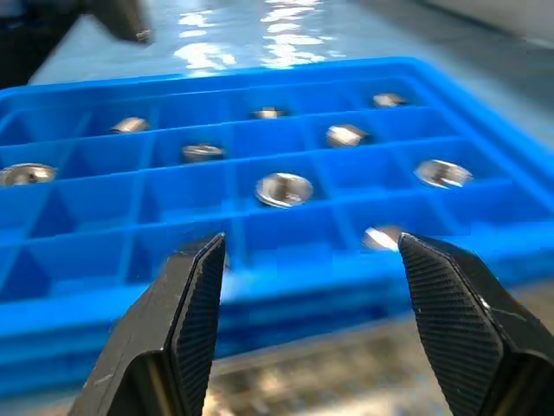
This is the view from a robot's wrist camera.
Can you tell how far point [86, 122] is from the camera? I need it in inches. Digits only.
10.2
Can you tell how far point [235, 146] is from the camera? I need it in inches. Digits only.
9.7
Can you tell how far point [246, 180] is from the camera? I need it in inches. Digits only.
8.6
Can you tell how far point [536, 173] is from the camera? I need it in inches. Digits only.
7.1
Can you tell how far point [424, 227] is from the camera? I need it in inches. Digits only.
7.5
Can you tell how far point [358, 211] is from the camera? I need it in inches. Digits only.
7.5
